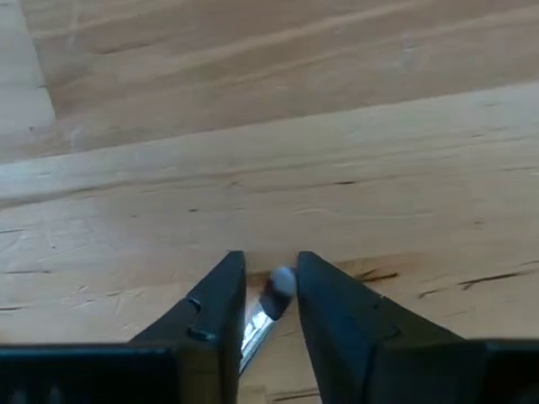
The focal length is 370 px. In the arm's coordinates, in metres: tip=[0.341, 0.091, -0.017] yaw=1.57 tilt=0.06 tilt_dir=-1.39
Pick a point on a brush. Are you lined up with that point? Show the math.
Brush: pixel (281, 286)
Where the gripper would land: (277, 264)
Error right in the picture ≈ 0.002 m
Error up in the picture ≈ -0.005 m
Picture right, in the arm's axes = (cos(yaw), sin(yaw)) = (cos(1.57), sin(1.57)) = (0.001, 1.000)
Picture up, in the arm's axes = (-sin(yaw), cos(yaw)) = (-1.000, 0.001)
Move = error right * picture right + error up * picture up = 0.002 * (0.001, 1.000) + (-0.005) * (-1.000, 0.001) = (0.005, 0.002) m
Target = tip + move = (0.341, 0.091) + (0.005, 0.002) = (0.346, 0.093) m
Distance to move = sqrt(0.005^2 + 0.002^2) = 0.005 m
Lined up (within 0.02 m)? 0.005 < 0.02, so yes
